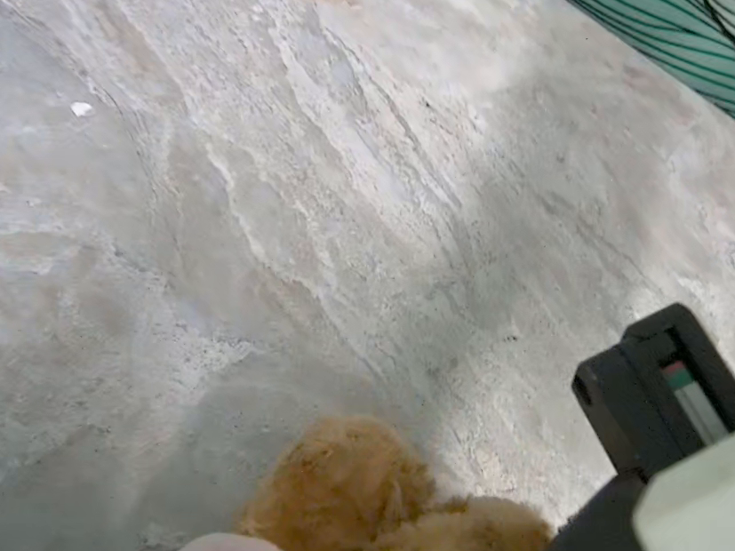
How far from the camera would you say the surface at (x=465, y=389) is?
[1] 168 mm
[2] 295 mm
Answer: [2]
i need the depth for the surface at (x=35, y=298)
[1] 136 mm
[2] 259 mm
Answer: [2]
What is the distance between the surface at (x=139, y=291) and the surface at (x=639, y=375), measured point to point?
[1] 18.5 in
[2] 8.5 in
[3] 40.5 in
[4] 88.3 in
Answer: [2]
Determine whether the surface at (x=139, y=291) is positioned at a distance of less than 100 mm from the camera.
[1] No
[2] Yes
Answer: [1]
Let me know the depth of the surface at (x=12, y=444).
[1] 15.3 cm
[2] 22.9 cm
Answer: [2]
